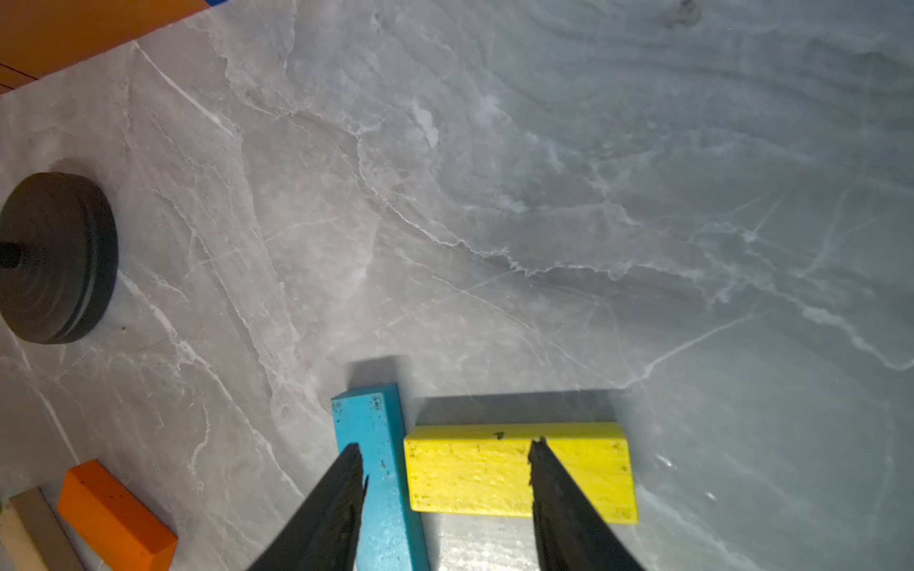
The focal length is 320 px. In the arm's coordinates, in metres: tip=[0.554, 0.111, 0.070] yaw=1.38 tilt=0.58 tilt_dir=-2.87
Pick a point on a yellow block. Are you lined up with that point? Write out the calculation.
Yellow block: at (468, 468)
Where the gripper would land: (483, 404)
Gap right in the picture ≈ -0.003 m
Gap up in the picture ≈ -0.021 m
Picture right, in the arm's axes = (cos(yaw), sin(yaw)) = (cos(1.38), sin(1.38)) = (0.190, 0.982)
Picture up, in the arm's axes = (-sin(yaw), cos(yaw)) = (-0.982, 0.190)
Move = gap right × picture right + gap up × picture up = -0.003 × (0.190, 0.982) + (-0.021) × (-0.982, 0.190) = (0.020, -0.007) m
Goal = tip + move = (0.554, 0.111) + (0.020, -0.007) = (0.574, 0.104) m
Length of the move = √(0.020² + (-0.007)²) = 0.021 m
Lined up (within 0.02 m)? 0.021 ≥ 0.02, so no
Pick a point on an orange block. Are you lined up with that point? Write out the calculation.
Orange block: at (134, 544)
Where the gripper would land: (483, 404)
Gap right in the picture ≈ -0.204 m
Gap up in the picture ≈ -0.091 m
Picture right, in the arm's axes = (cos(yaw), sin(yaw)) = (cos(1.38), sin(1.38)) = (0.190, 0.982)
Picture up, in the arm's axes = (-sin(yaw), cos(yaw)) = (-0.982, 0.190)
Move = gap right × picture right + gap up × picture up = -0.204 × (0.190, 0.982) + (-0.091) × (-0.982, 0.190) = (0.051, -0.218) m
Goal = tip + move = (0.554, 0.111) + (0.051, -0.218) = (0.605, -0.107) m
Length of the move = √(0.051² + (-0.218)²) = 0.224 m
Lined up (within 0.02 m)? 0.224 ≥ 0.02, so no
